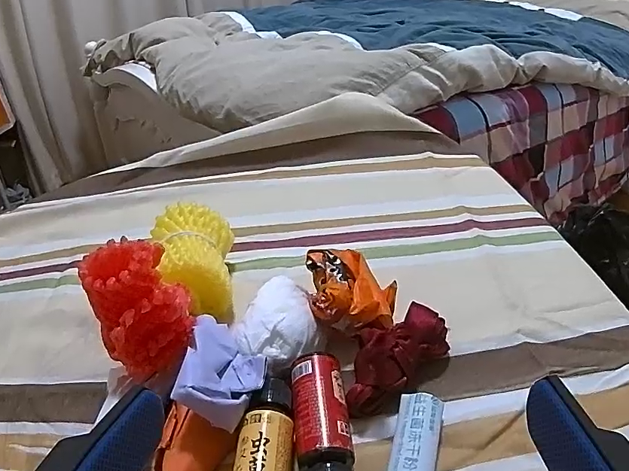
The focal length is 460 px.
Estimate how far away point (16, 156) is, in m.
1.504
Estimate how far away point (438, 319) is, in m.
0.229
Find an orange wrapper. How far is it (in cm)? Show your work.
Location: (348, 293)
Edge pixels: (313, 292), (396, 292)
Size in the image = 396 - 313 = 83 px
Physical size ≈ 4.1 cm
Depth = focal length × physical size / size in the image = 460 × 4.1 / 83 = 22.7 cm
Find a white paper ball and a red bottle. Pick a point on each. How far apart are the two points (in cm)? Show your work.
White paper ball: pixel (275, 325), depth ≈ 21.4 cm
Red bottle: pixel (322, 429), depth ≈ 17.7 cm
Offset across the image ≈ 4.4 cm
Depth offset = 21.4 - 17.7 = 3.7 cm
Total distance = √(offset across the image² + depth offset²) = √(4.4² + 3.7²) = 5.7 cm
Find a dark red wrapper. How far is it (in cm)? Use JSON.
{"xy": [392, 354], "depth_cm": 20.6}
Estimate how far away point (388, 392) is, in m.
0.205
